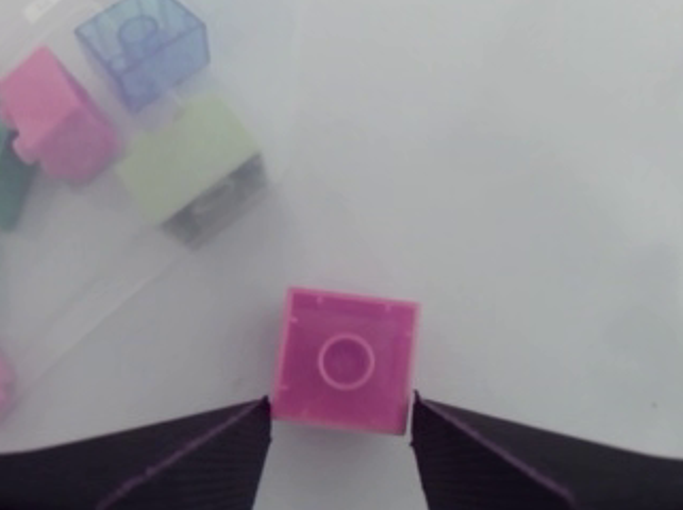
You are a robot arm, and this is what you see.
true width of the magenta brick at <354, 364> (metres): 0.031
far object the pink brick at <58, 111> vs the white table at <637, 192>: white table
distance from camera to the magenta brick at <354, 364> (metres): 0.111
